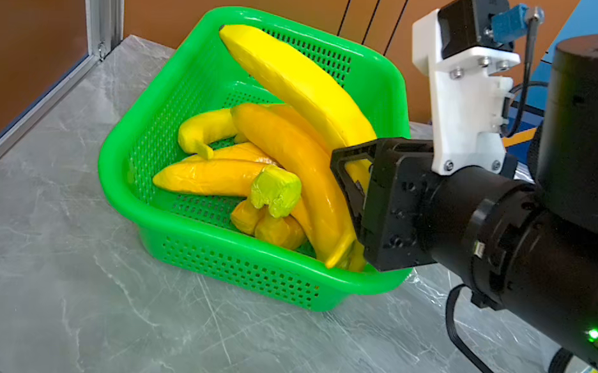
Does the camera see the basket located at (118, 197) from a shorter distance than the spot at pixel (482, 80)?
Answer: nope
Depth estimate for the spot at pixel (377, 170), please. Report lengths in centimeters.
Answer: about 25.4 cm
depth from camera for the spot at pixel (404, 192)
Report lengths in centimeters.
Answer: about 24.2 cm
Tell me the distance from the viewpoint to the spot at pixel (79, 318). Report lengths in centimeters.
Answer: about 33.4 cm
